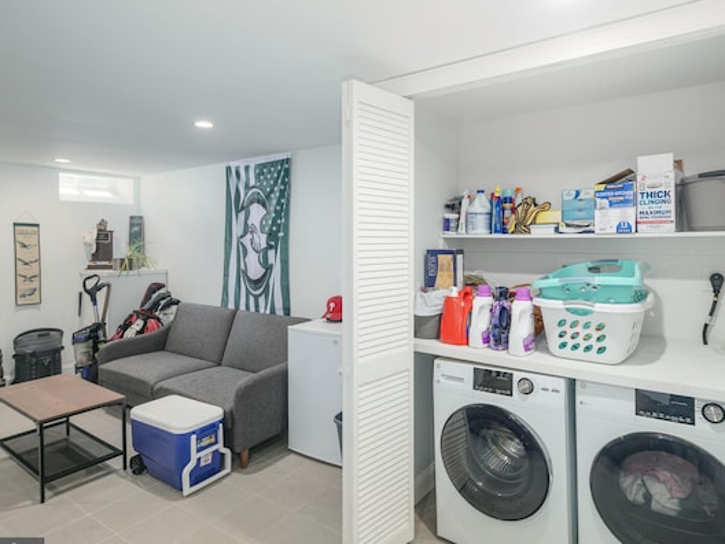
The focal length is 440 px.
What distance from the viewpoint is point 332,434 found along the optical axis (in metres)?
2.95

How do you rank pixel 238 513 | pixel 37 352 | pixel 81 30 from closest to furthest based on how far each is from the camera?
pixel 81 30, pixel 238 513, pixel 37 352

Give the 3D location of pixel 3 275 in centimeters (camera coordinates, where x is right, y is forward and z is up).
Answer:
(-362, 465, -4)

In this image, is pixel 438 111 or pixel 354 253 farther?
pixel 438 111

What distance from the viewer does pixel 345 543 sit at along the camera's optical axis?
1.88 metres

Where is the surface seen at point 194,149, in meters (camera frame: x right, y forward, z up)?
(-1.44, 3.85, 1.05)

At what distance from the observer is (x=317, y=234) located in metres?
3.77

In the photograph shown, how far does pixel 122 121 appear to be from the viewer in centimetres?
302

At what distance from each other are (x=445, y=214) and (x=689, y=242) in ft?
4.17

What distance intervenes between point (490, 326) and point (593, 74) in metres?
1.25

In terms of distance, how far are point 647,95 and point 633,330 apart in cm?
127

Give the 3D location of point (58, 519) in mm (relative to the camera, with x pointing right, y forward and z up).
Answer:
(-1622, 2430, -1329)

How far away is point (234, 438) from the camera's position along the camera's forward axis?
2880 mm

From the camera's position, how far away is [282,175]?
12.8 ft

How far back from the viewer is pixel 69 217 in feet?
16.5

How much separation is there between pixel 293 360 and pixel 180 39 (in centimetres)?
207

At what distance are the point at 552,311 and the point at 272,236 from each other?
2758mm

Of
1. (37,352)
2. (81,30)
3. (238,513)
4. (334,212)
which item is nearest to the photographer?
(81,30)

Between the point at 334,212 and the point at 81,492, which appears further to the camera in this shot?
the point at 334,212

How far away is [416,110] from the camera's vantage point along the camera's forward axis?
2419 mm

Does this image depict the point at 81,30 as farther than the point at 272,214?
No

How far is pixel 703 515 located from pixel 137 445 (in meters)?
2.98

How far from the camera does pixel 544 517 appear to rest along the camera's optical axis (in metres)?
1.82
